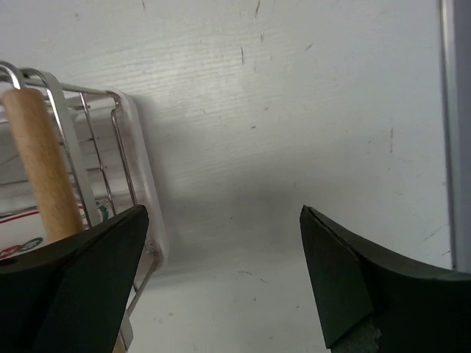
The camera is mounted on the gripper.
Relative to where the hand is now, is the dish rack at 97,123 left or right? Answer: Left.
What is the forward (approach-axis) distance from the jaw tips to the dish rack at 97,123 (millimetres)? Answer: 136 millimetres.
